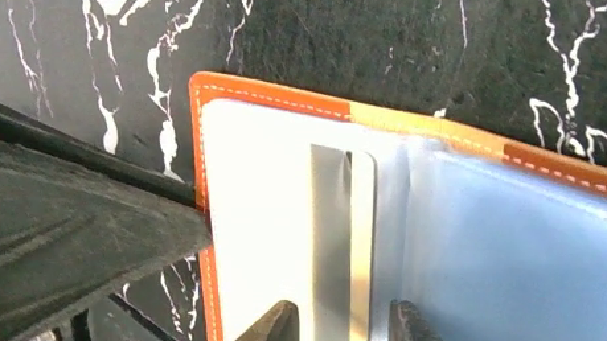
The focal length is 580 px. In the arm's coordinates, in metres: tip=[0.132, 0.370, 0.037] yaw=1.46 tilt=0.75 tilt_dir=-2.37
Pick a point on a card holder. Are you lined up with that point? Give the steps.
Card holder: pixel (597, 279)
Where the gripper would land, going straight down: (360, 298)
Offset right in the image ≈ 0.059 m
Offset up in the image ≈ 0.024 m
Image right, in the arm's axes = (cos(yaw), sin(yaw)) = (cos(1.46), sin(1.46)) = (0.111, 0.994)
Image up, in the arm's axes = (-sin(yaw), cos(yaw)) = (-0.994, 0.111)
Move = offset right * image right + offset up * image up = 0.059 * (0.111, 0.994) + 0.024 * (-0.994, 0.111) = (-0.017, 0.061) m
Goal = tip + move = (0.132, 0.370) + (-0.017, 0.061) = (0.115, 0.431) m
Distance to move = sqrt((-0.017)^2 + 0.061^2) = 0.063 m
Lined up (within 0.02 m)? 0.063 >= 0.02, so no
